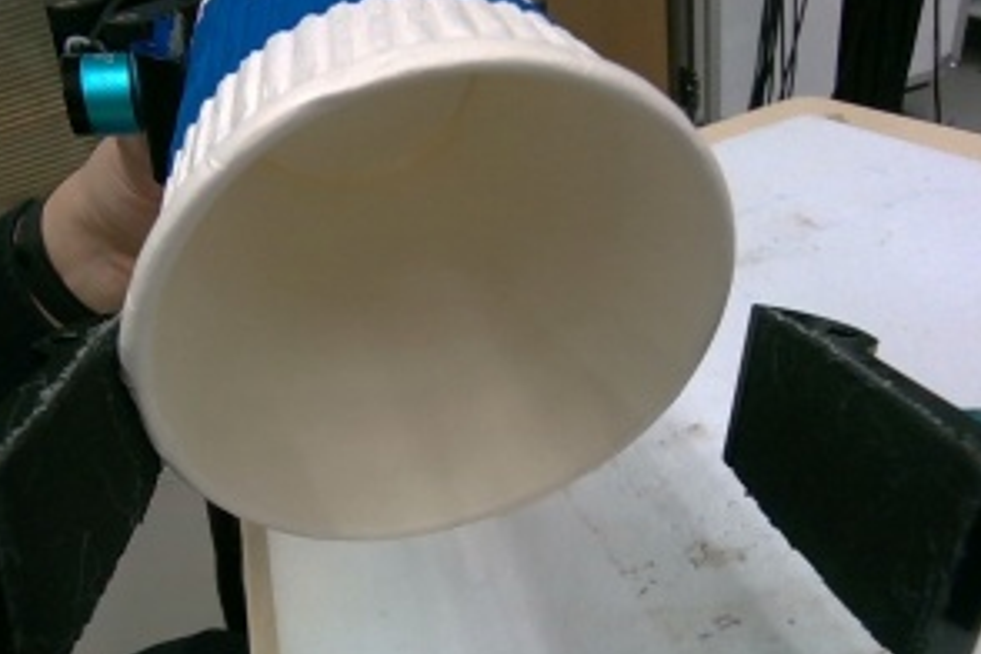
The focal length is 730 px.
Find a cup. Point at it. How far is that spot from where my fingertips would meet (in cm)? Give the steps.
Where the fingertips would meet: pixel (443, 428), depth ≈ 11.2 cm
Cup: pixel (432, 321), depth ≈ 13.3 cm
Ahead = object depth − fingertip depth = 13.3 − 11.2 = 2.1 cm
Right of the fingertips ≈ 0.0 cm
Down from the fingertips ≈ -1.8 cm
Total distance = √(ahead² + right² + down²) = √(2.1² + 0.0² + (-1.8)²) = 2.8 cm
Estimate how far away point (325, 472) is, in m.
0.11
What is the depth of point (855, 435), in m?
0.08
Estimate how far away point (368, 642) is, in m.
0.29
